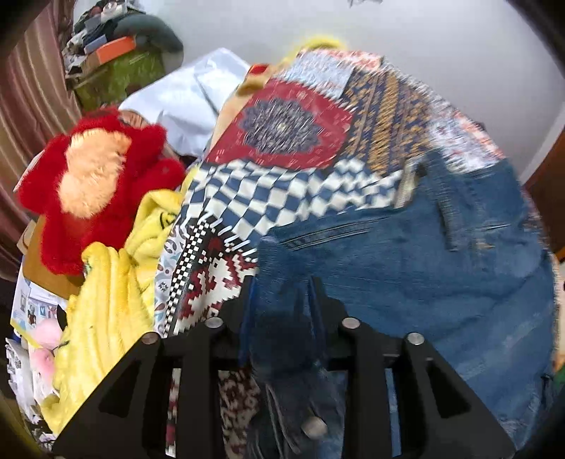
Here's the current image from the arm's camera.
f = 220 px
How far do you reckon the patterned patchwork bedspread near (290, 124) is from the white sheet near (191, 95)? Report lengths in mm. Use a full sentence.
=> Measured point to point, the patterned patchwork bedspread near (290, 124) and the white sheet near (191, 95) are 333mm apart.
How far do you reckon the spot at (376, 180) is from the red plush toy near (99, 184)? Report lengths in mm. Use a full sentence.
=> Measured point to point, the spot at (376, 180) and the red plush toy near (99, 184) are 351mm apart.
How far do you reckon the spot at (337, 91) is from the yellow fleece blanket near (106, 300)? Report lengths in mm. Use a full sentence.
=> Measured point to point, the spot at (337, 91) and the yellow fleece blanket near (106, 300) are 435mm apart.
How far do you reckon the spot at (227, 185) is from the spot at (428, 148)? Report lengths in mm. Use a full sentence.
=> Measured point to point, the spot at (227, 185) and the spot at (428, 148) are 338mm apart.
